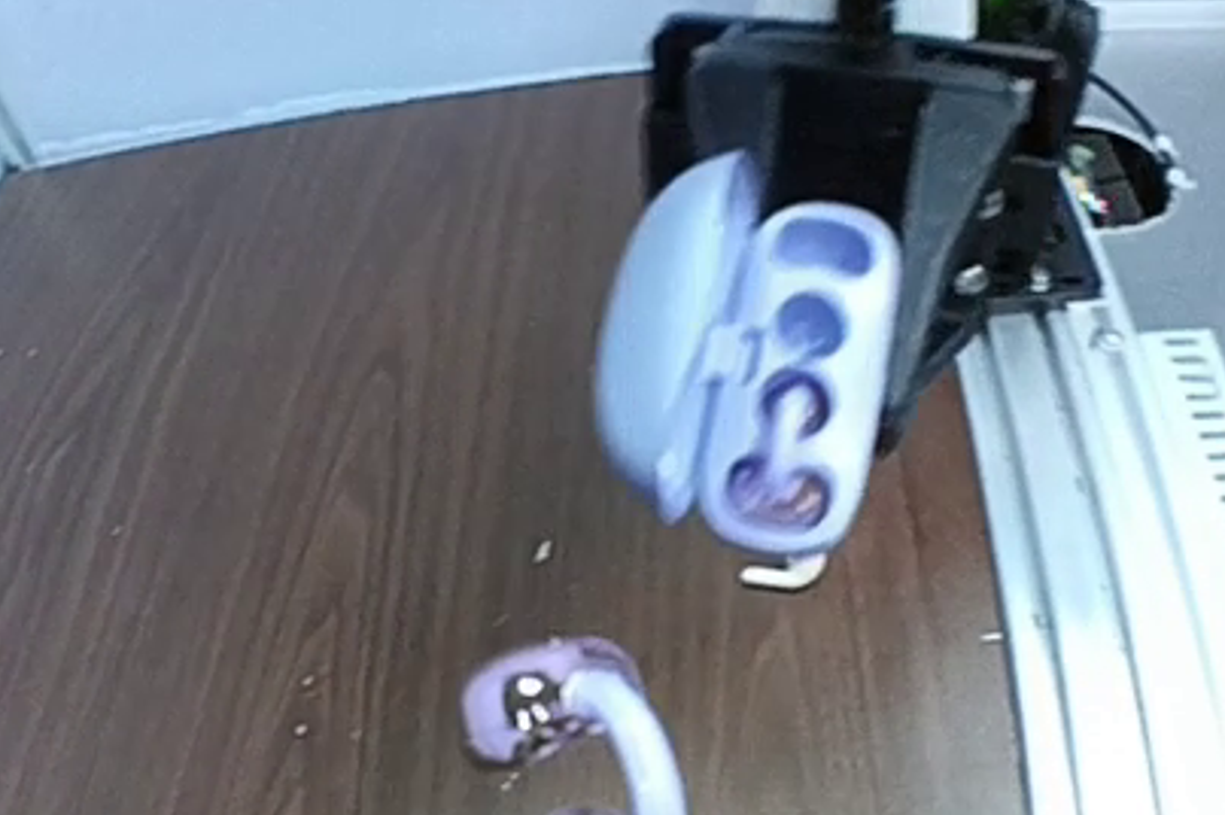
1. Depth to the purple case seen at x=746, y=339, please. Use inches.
about 6.8 inches
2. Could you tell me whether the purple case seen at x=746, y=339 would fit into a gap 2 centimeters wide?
no
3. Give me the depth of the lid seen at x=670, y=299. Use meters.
about 0.160 meters
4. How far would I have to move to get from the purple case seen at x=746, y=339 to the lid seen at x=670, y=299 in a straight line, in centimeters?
about 2.0 centimeters
